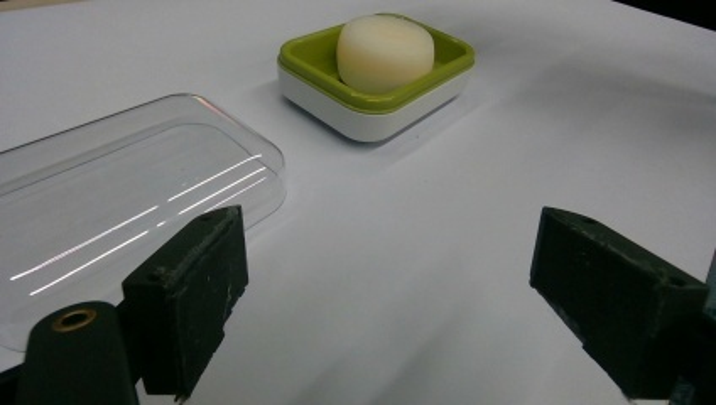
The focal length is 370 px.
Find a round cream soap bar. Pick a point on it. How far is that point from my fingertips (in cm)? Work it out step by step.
Where the fingertips would meet: pixel (389, 227), depth ≈ 11.4 cm
Round cream soap bar: pixel (385, 48), depth ≈ 23.4 cm
Forward = object depth − fingertip depth = 23.4 − 11.4 = 12.0 cm
Right of the fingertips ≈ 0.8 cm
Down from the fingertips ≈ -10.7 cm
Distance = √(forward² + right² + down²) = √(12.0² + 0.8² + (-10.7)²) = 16.1 cm
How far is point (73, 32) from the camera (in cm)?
29.4
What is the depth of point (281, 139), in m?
0.234
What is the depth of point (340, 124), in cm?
22.8
